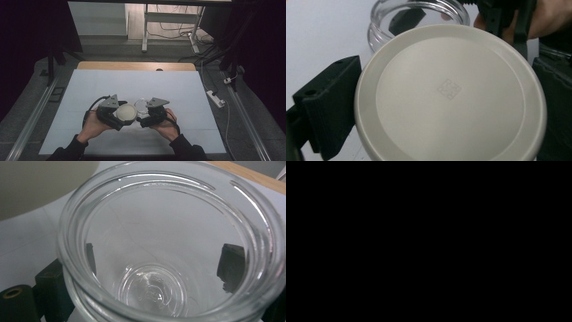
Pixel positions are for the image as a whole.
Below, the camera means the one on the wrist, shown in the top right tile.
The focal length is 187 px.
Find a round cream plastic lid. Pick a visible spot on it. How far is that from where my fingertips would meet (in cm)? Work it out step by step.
Where the fingertips would meet: pixel (442, 75), depth ≈ 10.8 cm
Round cream plastic lid: pixel (450, 104), depth ≈ 7.8 cm
Forward = object depth − fingertip depth = 7.8 − 10.8 = -3.0 cm
Right of the fingertips ≈ 0.2 cm
Down from the fingertips ≈ 1.4 cm
Total distance = √(forward² + right² + down²) = √((-3.0)² + 0.2² + 1.4²) = 3.3 cm
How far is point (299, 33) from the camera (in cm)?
32.9
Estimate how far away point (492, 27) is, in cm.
14.6
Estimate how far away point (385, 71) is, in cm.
8.4
